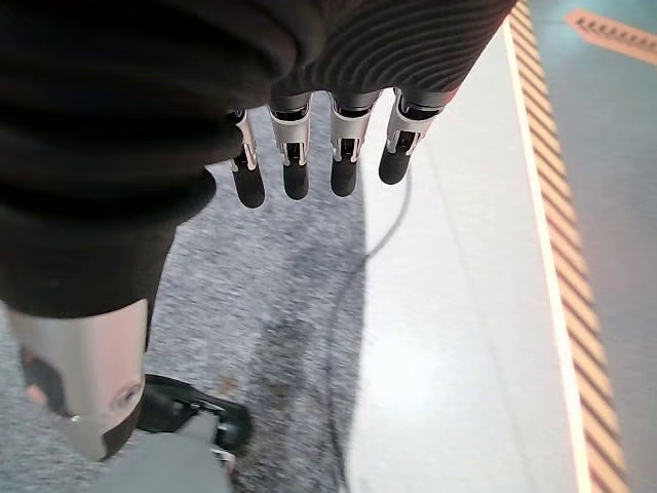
How far away from the viewer does the spot at pixel (509, 27) sit in centimeters? 102.0 centimeters
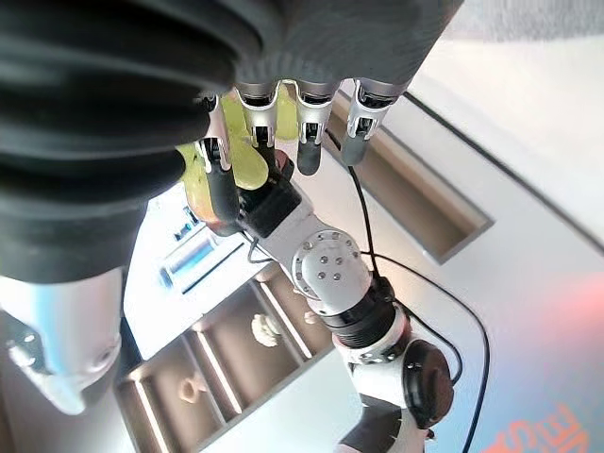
How far away from the viewer does the spot at pixel (600, 428) sit in centimeters? 110.1 centimeters
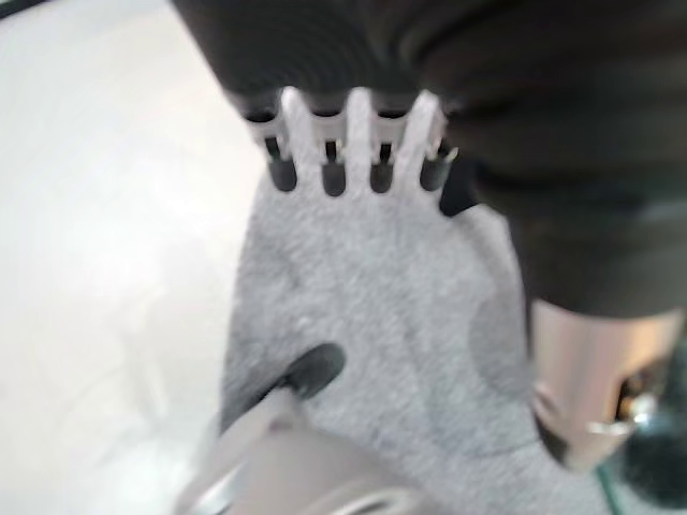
How far away from the viewer does the spot at pixel (444, 299) sit in centimeters? 69.0 centimeters
